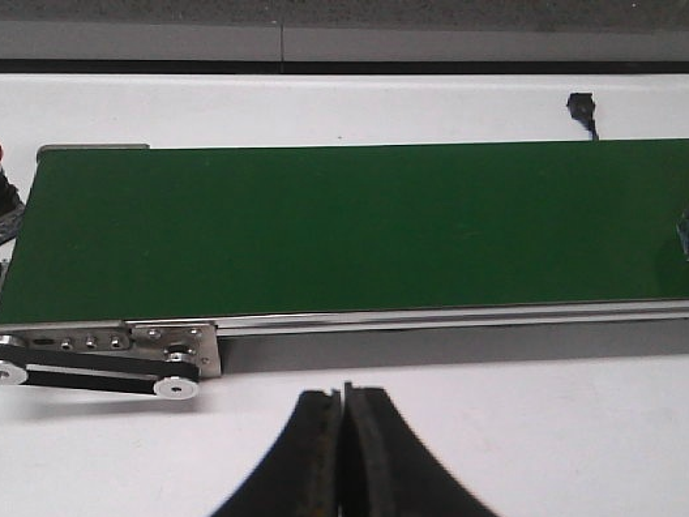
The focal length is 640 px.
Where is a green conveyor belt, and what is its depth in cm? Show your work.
Position in the image: (212, 234)
Opposite edges: (20, 237), (676, 219)
Size in the image = √((676 − 20)² + (237 − 219)²) = 656 px
Actual size ≈ 44.0 cm
Depth = focal length × actual size / size in the image = 640 × 44.0 / 656 = 42.9 cm
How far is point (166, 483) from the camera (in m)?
0.395
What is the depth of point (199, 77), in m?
0.627
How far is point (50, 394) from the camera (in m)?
0.425
